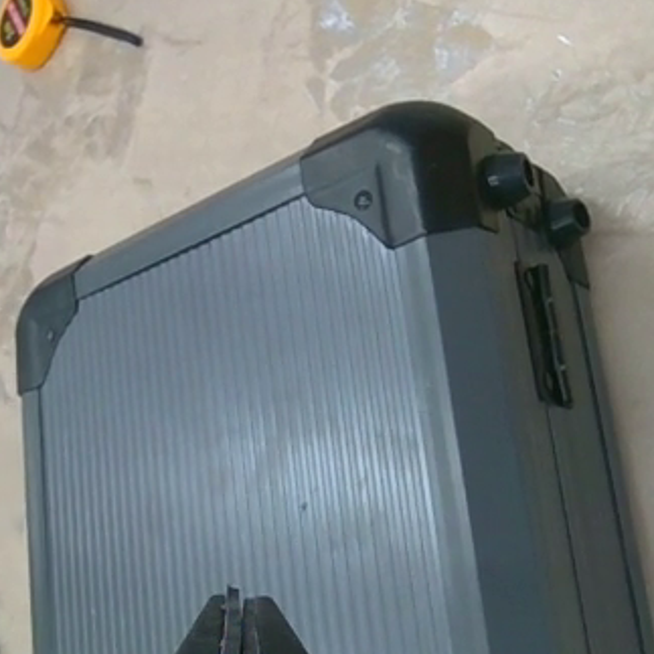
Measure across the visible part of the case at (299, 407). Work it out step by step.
True span ≈ 21.9 cm
Endpoints: (24, 425), (604, 389)
Apparent span = √((604 − 24)² + (425 − 389)²) = 581 px
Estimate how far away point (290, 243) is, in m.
0.276
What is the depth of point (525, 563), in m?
0.219
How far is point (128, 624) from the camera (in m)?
0.306
